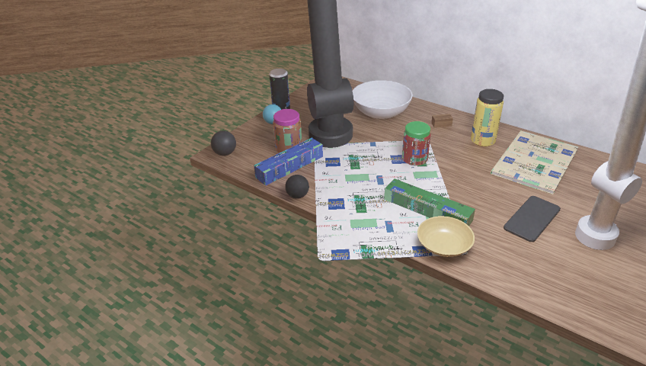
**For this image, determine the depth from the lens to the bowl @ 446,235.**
3.7 feet

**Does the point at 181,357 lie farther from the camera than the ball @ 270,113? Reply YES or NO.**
YES

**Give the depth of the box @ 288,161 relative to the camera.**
4.3 feet

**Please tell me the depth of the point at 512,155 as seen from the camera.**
4.4 feet

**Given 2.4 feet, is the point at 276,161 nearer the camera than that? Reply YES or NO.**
NO

